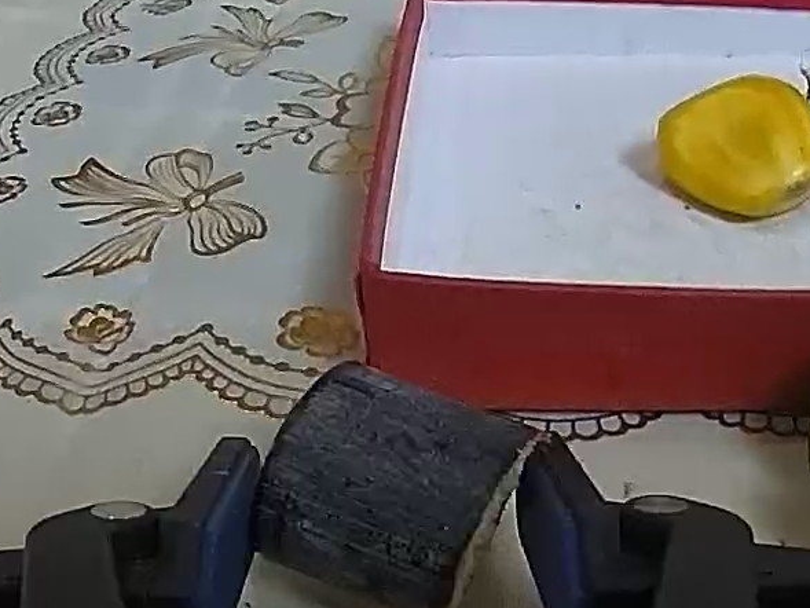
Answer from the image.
> For a person facing the camera, which one is on their right, the yellow fruit at (737, 146) or the dark sugarcane chunk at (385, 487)?
the dark sugarcane chunk
> Would a gripper entering from the right border of the photo reach the yellow fruit at (737, 146) sooner than one entering from the left border?
yes
> In a nearest-first ordering of the dark sugarcane chunk and the yellow fruit at (737, 146) by distance from the camera, would placing the yellow fruit at (737, 146) second be correct or wrong?
correct
> A robot must reject the incorrect claim about distance to the camera. Which does it reject: the yellow fruit at (737, 146) is nearer or the dark sugarcane chunk is nearer?
the yellow fruit is nearer
